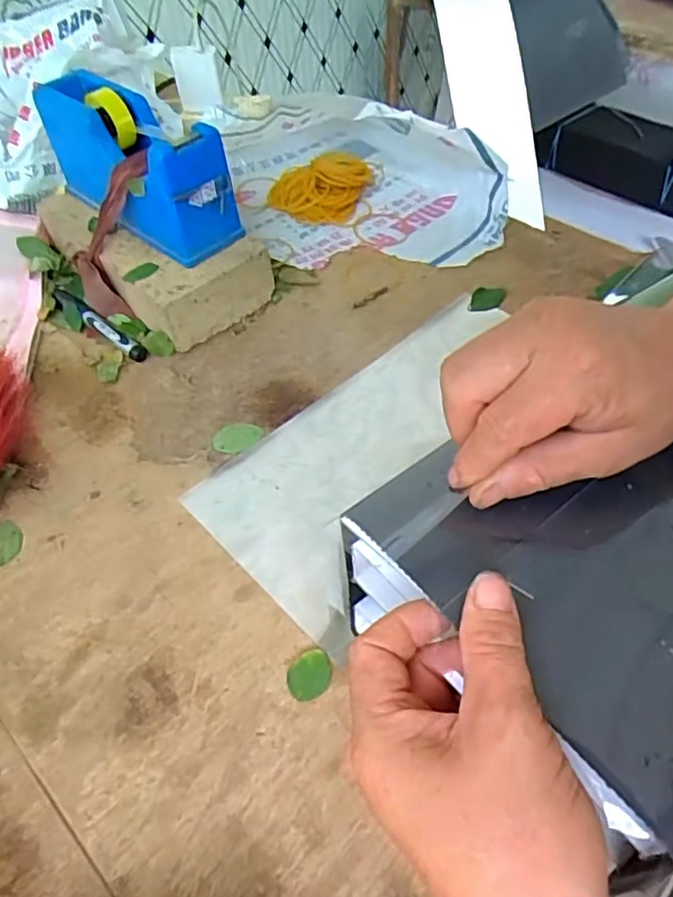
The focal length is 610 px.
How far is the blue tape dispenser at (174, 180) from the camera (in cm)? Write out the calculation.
Edge pixels: (32, 95), (245, 233)
True size across the view ≈ 22.5 cm
Size in the image = √((245 − 32)² + (233 − 95)²) = 254 px
Depth = focal length × true size / size in the image = 610 × 22.5 / 254 = 54.0 cm
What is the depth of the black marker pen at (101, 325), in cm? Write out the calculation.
Edge pixels: (54, 290), (145, 359)
True size across the view ≈ 10.4 cm
Size in the image = √((145 − 54)² + (359 − 290)²) = 114 px
Depth = focal length × true size / size in the image = 610 × 10.4 / 114 = 55.6 cm
